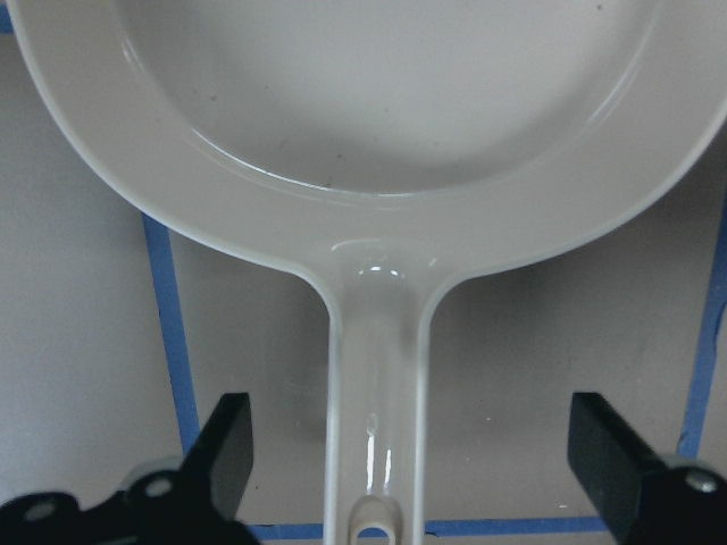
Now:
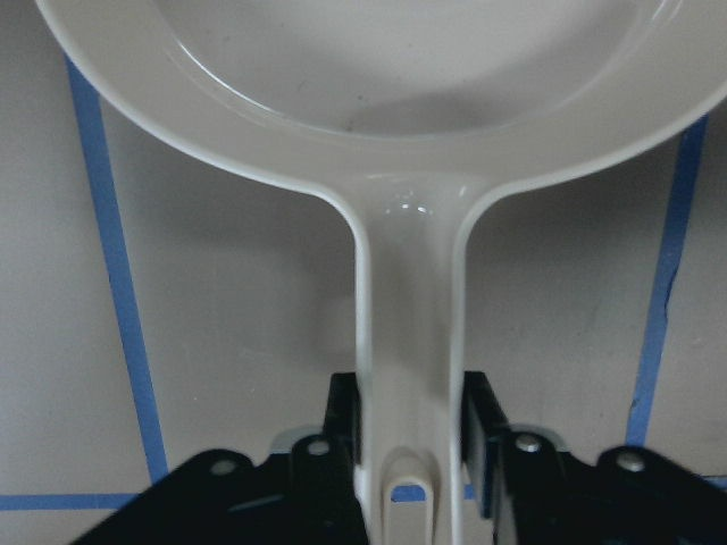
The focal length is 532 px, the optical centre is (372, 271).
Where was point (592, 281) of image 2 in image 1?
[640, 314]
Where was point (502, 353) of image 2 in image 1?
[549, 386]
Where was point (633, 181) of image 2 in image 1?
[682, 216]
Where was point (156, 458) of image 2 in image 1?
hidden
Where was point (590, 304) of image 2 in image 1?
[638, 338]
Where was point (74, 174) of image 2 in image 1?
[132, 212]
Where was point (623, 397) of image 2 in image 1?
[670, 431]
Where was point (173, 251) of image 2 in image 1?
[225, 286]
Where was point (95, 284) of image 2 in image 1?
[149, 318]
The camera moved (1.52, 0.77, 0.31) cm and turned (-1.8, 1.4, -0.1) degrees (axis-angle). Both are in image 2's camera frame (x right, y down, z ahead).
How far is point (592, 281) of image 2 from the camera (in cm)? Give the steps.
In image 1: (640, 314)
Lens distortion: small
Without the rotation = (640, 314) rotated by (1.8, -1.4, 0.1) degrees = (623, 297)
Shift in x = 623 - 592 = 31 px
Pixels from centre = 623 - 372 = 251 px
Depth = (focal length * move right - pixels from centre * move ahead) / shift = (532 * 1.52 - 251 * 0.31) / 31 = (808.64 - 77.81) / 31 = 730.83 / 31 = 23.6 cm
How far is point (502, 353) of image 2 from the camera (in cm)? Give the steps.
In image 1: (549, 386)
Lens distortion: small
Without the rotation = (549, 386) rotated by (1.8, -1.4, 0.1) degrees = (533, 368)
Shift in x = 533 - 502 = 31 px
Pixels from centre = 533 - 372 = 161 px
Depth = (focal length * move right - pixels from centre * move ahead) / shift = (532 * 1.52 - 161 * 0.31) / 31 = (808.64 - 49.91) / 31 = 758.73 / 31 = 24.5 cm
